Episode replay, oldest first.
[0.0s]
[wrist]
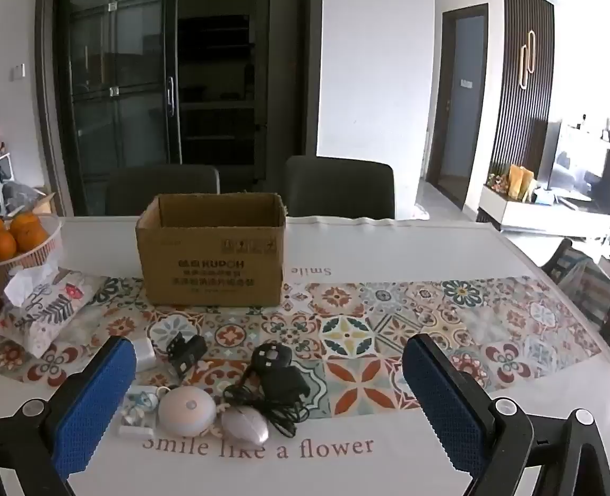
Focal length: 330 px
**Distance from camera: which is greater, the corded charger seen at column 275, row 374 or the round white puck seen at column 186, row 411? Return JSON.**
{"estimate": "corded charger"}

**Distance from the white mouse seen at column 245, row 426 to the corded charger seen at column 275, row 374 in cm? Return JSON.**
{"estimate_cm": 8.8}

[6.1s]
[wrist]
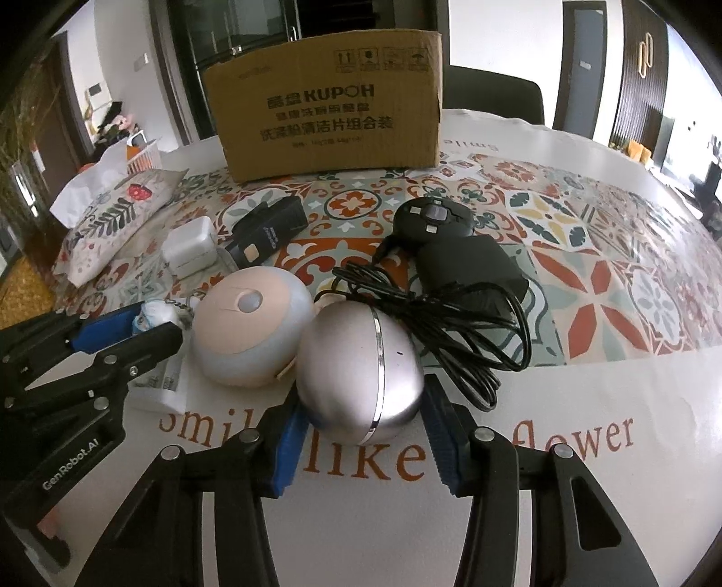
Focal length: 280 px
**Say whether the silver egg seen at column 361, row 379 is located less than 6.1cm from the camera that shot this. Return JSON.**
{"estimate": false}

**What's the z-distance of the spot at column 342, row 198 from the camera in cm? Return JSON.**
{"estimate_cm": 23.8}

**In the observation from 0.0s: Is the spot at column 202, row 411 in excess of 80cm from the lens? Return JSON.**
{"estimate": false}

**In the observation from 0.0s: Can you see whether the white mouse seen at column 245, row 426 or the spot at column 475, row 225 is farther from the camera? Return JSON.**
{"estimate": "spot at column 475, row 225"}

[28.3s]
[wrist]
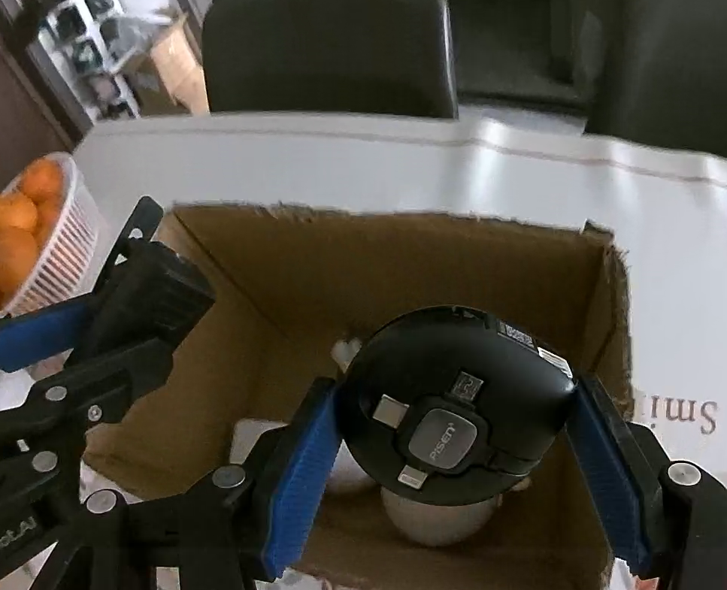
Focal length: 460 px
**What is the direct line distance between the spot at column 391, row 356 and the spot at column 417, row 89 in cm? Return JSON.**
{"estimate_cm": 43.1}

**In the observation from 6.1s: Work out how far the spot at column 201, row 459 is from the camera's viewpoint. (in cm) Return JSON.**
{"estimate_cm": 6.4}

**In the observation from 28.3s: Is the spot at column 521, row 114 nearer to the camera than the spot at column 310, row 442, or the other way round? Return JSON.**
{"estimate": "spot at column 310, row 442"}

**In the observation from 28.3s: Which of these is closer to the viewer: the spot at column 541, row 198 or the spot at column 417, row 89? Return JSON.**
{"estimate": "spot at column 541, row 198"}

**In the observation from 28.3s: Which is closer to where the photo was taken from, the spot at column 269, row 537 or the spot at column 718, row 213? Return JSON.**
{"estimate": "spot at column 269, row 537"}

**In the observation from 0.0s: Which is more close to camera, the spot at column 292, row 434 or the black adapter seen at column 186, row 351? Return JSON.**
{"estimate": "spot at column 292, row 434"}

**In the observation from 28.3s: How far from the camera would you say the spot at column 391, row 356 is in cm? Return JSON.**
{"estimate_cm": 10.9}

